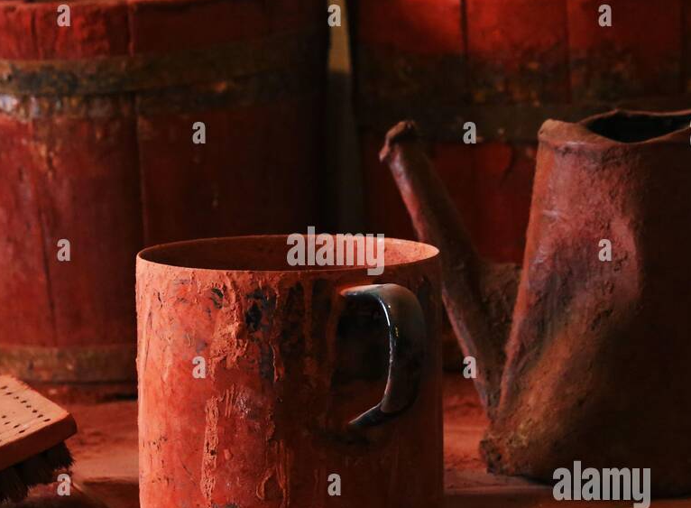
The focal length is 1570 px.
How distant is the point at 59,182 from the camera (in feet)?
7.37

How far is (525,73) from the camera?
7.37ft

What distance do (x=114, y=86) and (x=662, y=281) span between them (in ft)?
2.84

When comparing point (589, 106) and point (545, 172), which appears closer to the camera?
point (545, 172)

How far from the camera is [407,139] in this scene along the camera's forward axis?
74.0 inches

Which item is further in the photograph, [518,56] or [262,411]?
[518,56]

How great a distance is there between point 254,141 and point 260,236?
0.60 m

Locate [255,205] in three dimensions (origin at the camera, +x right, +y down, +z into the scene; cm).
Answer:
(-13, -7, 234)

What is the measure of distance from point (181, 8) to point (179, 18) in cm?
1

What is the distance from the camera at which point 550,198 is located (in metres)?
1.81

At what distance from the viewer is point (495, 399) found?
6.18ft

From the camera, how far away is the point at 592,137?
1.77 m

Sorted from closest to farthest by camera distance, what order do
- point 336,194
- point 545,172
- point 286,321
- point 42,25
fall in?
point 286,321
point 545,172
point 42,25
point 336,194

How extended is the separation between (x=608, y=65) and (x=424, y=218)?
48 centimetres

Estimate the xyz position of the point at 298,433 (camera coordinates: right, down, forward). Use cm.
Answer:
(-5, 18, 154)

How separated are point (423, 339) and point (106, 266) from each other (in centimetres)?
85

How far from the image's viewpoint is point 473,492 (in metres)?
1.80

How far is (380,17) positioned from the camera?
2.37 metres

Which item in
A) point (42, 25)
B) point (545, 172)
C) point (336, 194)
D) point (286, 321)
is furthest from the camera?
point (336, 194)

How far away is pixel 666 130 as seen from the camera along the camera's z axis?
6.19 feet

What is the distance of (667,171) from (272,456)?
0.55 metres

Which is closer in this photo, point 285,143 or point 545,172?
point 545,172

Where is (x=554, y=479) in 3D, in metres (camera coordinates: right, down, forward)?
(0.24, 0.26, 1.80)
